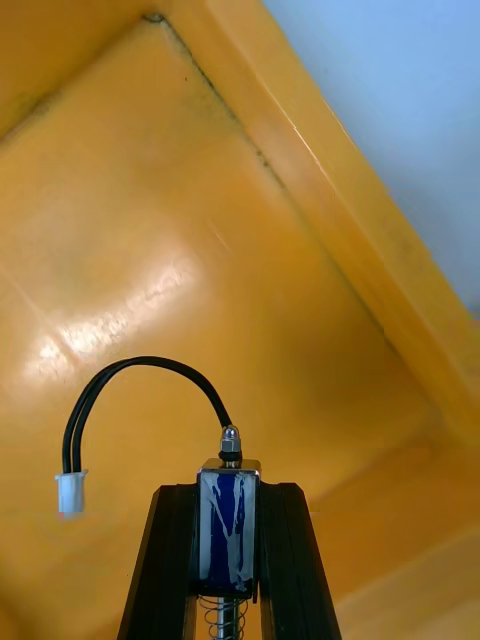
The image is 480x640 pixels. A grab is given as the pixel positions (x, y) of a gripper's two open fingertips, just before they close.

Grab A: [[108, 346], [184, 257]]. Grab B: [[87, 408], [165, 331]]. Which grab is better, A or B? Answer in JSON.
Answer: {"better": "B", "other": "finger_hits_object"}

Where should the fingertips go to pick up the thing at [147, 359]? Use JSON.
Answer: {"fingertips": [[94, 396], [213, 331]]}

